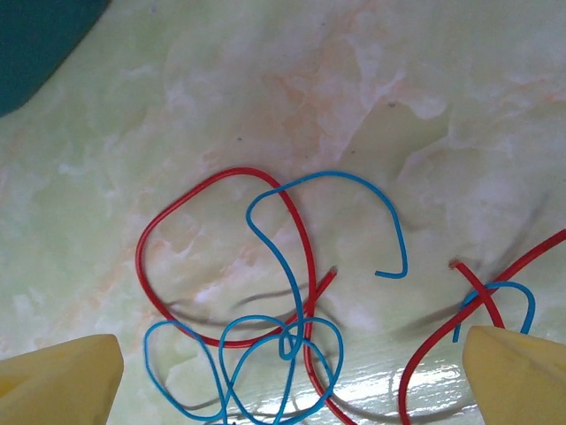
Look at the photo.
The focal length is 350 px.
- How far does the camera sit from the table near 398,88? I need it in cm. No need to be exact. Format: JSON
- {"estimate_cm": 14}
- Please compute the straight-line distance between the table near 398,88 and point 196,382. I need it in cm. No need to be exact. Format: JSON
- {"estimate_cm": 17}
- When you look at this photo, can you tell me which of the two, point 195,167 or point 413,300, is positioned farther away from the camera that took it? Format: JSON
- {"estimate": "point 195,167"}
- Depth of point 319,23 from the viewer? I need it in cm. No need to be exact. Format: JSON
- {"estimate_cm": 15}
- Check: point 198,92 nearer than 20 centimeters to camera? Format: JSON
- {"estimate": true}
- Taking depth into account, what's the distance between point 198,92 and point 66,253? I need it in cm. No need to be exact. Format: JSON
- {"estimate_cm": 12}
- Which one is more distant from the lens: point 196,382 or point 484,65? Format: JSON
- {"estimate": "point 196,382"}
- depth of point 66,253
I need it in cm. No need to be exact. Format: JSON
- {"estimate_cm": 20}
